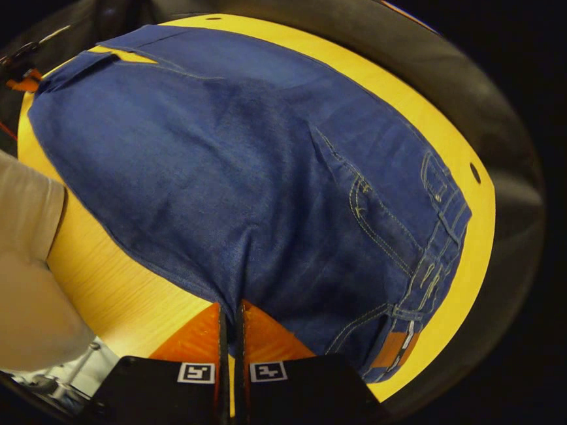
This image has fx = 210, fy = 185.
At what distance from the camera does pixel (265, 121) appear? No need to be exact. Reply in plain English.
It's 18 centimetres away.
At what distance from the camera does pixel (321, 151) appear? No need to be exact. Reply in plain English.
It's 18 centimetres away.
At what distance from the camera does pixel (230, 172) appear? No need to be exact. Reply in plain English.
It's 16 centimetres away.
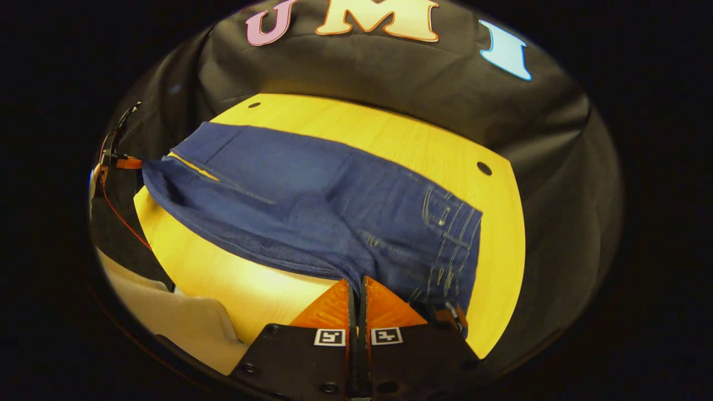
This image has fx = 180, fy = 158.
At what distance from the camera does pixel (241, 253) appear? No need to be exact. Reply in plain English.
It's 22 centimetres away.
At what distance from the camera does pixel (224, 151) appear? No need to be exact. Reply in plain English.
It's 34 centimetres away.
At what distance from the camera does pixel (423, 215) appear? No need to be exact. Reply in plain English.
It's 28 centimetres away.
